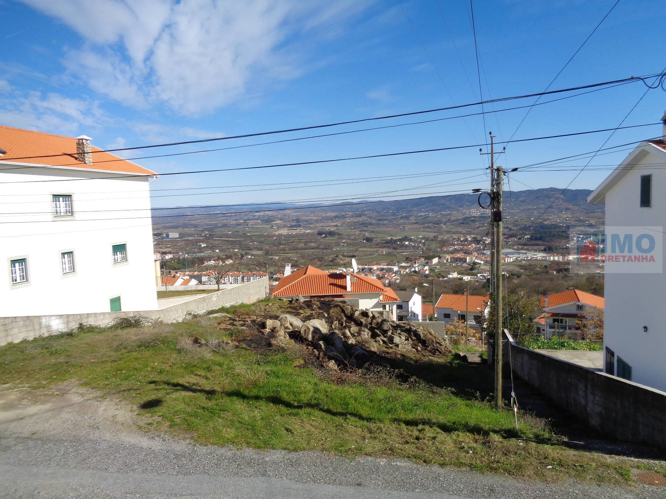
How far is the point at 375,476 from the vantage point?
16.7 feet

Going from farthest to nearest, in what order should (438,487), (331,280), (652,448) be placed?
(331,280) > (652,448) > (438,487)

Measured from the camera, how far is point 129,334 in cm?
1187

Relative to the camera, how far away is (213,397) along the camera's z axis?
7.51 meters

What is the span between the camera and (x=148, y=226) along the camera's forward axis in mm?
19859

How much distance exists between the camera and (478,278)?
47750 millimetres

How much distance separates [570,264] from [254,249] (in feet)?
132

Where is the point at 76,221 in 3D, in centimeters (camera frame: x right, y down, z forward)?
(-1013, -110, 1566)

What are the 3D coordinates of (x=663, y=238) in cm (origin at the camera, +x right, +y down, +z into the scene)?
(698, -24, 838)

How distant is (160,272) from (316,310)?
17.0 metres

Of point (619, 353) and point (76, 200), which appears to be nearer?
point (619, 353)

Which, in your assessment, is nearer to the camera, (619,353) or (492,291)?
(619,353)

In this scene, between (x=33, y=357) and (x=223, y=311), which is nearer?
(x=33, y=357)

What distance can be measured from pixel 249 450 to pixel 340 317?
1281cm

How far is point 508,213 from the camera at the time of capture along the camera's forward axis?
957 inches

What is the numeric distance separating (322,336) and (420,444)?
6792 millimetres

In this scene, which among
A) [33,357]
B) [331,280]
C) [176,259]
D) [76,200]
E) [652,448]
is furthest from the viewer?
[176,259]

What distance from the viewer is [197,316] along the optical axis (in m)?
15.9

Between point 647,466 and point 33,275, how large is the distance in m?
17.2

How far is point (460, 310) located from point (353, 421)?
3440 cm

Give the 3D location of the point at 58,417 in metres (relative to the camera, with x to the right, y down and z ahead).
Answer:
(-4.65, 2.85, 6.71)

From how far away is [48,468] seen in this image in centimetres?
514

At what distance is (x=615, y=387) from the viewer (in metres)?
7.75
